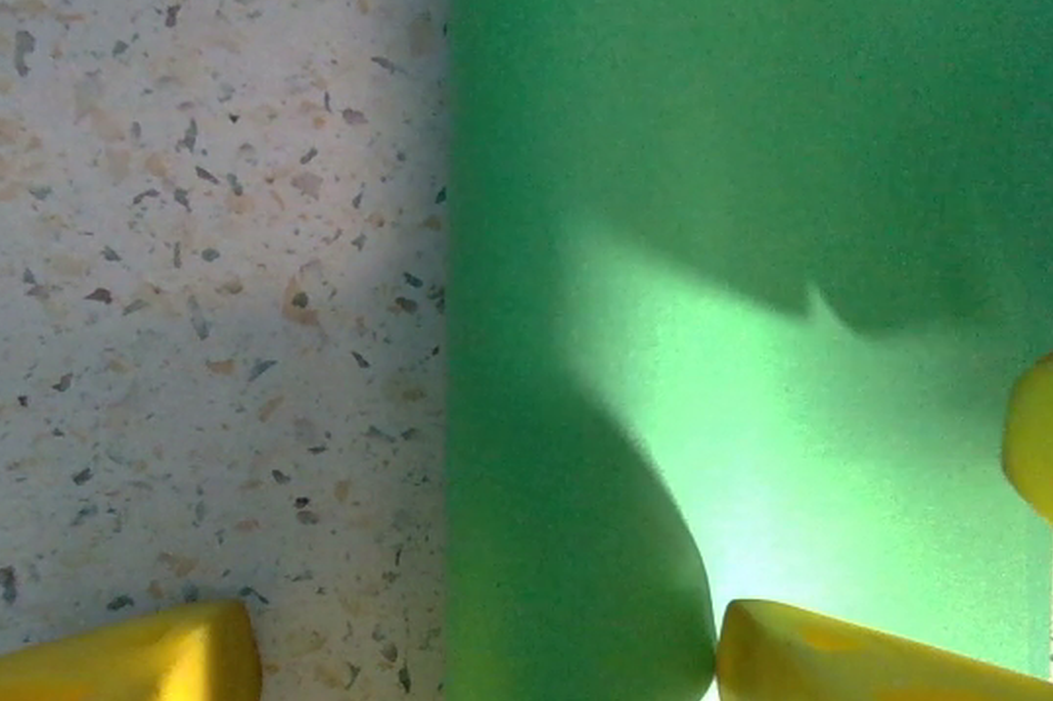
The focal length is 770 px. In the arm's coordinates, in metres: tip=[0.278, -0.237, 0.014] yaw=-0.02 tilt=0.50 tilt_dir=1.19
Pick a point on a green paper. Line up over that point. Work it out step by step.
Green paper: pixel (758, 149)
Spot straight below the gripper: (476, 633)
Error right in the image ≈ 0.037 m
Error up in the image ≈ 0.062 m
Image right, in the arm's axes = (cos(yaw), sin(yaw)) = (cos(-0.02), sin(-0.02)) = (1.000, -0.020)
Image up, in the arm's axes = (-sin(yaw), cos(yaw)) = (0.020, 1.000)
Move = error right × image right + error up × image up = 0.037 × (1.000, -0.020) + 0.062 × (0.020, 1.000) = (0.038, 0.061) m
New position = tip + move = (0.278, -0.237) + (0.038, 0.061) = (0.316, -0.176) m
Distance to move = √(0.038² + 0.061²) = 0.072 m
Lined up to begin with (within 0.02 m)? 0.072 ≥ 0.02, so no
